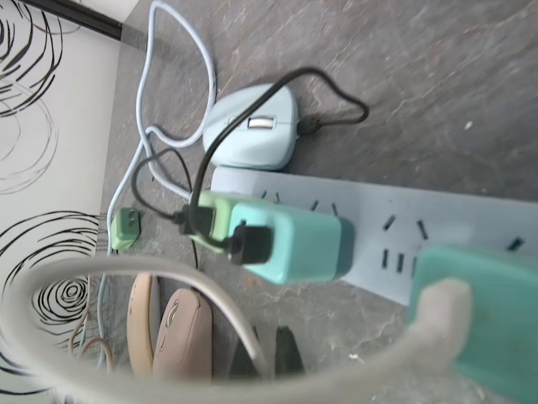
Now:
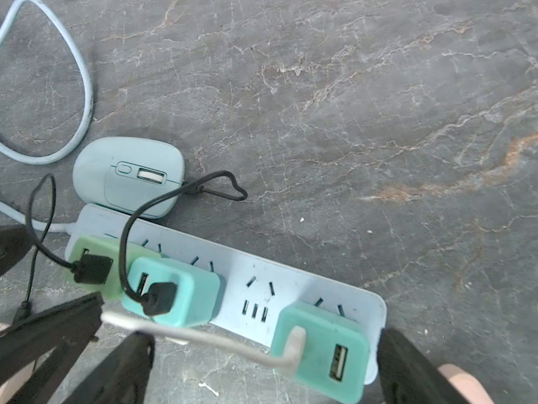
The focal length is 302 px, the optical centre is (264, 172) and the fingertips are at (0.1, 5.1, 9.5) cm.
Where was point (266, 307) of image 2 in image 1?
[417, 257]
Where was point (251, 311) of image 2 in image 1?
[396, 264]
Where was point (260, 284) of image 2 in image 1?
[403, 226]
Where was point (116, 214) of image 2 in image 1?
[237, 171]
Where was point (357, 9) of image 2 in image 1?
out of view
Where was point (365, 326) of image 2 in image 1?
out of view
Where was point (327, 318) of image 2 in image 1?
[526, 266]
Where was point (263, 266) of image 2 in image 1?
[404, 199]
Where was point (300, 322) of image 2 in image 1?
[458, 271]
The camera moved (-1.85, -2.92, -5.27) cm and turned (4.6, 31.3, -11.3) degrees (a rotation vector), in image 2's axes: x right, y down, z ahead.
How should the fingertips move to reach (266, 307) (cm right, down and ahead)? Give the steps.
Match in image 1: (417, 257)
Lens distortion: small
With the camera's turn undone = (417, 257) rotated by (-4.6, -31.3, 11.3) degrees = (223, 286)
Parallax in x = 223 − 266 = -43 px
Pixels from centre = 223 − 264 = -41 px
Depth = (focal length × move right − pixels from centre × move ahead) / parallax = (302 × (-1.85) − (-41) × (-5.27)) / (-43) = (-558.7 − 216.07) / (-43) = -774.77 / (-43) = 18.0 cm
Right of the camera ≈ 0.1 cm
Down from the camera ≈ 7.5 cm
Offset = (right, down, depth) − fingertips = (0.1, 7.5, 18.0) − (0.1, 5.1, 9.5) = (0.0, 2.4, 8.5) cm
Between the fingers? no
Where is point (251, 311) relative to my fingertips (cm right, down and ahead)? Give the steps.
Match in image 1: (396, 264)
Lens distortion: small
With the camera's turn undone = (396, 264) rotated by (-4.6, -31.3, 11.3) degrees = (203, 292)
Parallax in x = 203 − 251 = -48 px
Pixels from centre = 203 − 264 = -61 px
Depth = (focal length × move right − pixels from centre × move ahead) / parallax = (302 × (-1.85) − (-61) × (-5.27)) / (-48) = (-558.7 − 321.47) / (-48) = -880.17 / (-48) = 18.3 cm
Right of the camera ≈ -0.8 cm
Down from the camera ≈ 7.9 cm
Offset = (right, down, depth) − fingertips = (-0.8, 7.9, 18.3) − (0.1, 5.1, 9.5) = (-0.9, 2.8, 8.8) cm
Between the fingers? no
